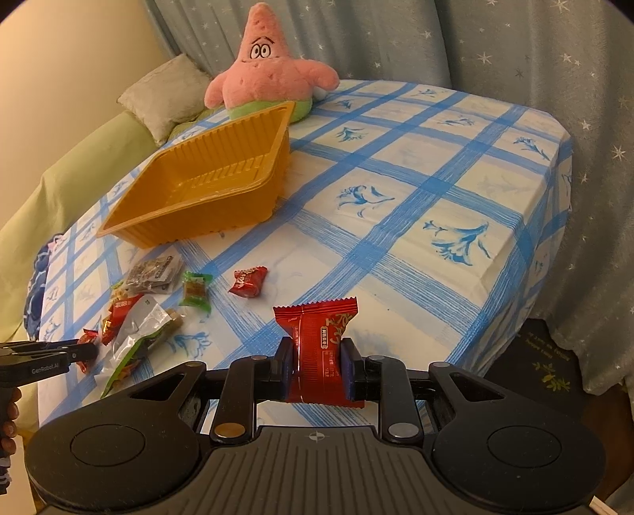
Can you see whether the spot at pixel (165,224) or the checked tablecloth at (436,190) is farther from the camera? spot at pixel (165,224)
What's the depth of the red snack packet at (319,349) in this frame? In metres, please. 0.136
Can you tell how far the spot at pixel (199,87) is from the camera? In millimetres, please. 1159
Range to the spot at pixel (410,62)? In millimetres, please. 477
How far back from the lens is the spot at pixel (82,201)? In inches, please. 43.4
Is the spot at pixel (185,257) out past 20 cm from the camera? Yes
